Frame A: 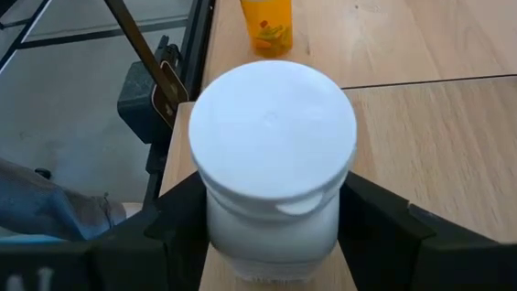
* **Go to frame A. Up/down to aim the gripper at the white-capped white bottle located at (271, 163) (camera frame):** Up
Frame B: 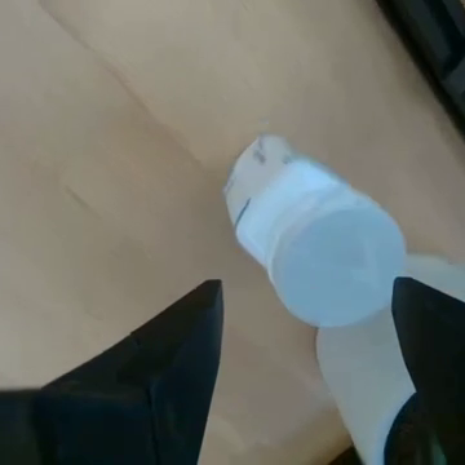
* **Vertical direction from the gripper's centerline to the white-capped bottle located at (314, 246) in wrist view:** Up
